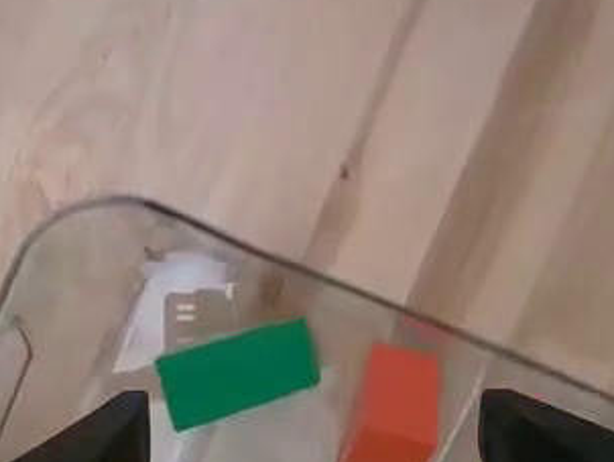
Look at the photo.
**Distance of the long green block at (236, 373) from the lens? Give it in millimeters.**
about 264 millimeters

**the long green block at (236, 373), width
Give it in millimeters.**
about 31 millimeters

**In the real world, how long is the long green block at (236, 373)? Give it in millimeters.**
about 67 millimeters

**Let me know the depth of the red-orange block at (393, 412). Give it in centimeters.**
about 25.3 centimeters

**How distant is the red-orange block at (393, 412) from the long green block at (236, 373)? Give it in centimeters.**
about 6.3 centimeters

